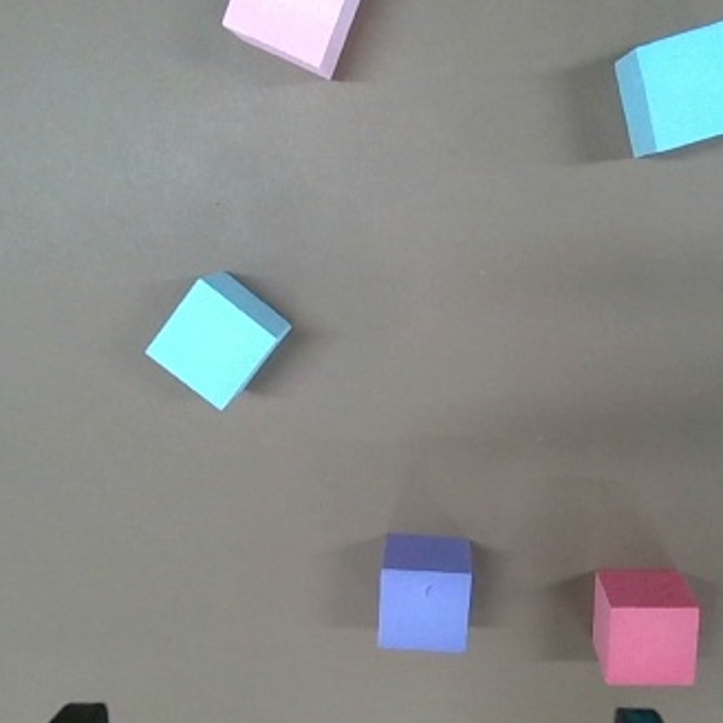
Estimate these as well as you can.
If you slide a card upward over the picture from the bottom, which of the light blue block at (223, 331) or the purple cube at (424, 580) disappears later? the light blue block
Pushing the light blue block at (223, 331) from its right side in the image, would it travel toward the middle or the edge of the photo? the edge
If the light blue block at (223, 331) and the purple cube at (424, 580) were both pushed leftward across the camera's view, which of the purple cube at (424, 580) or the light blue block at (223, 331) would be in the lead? the light blue block
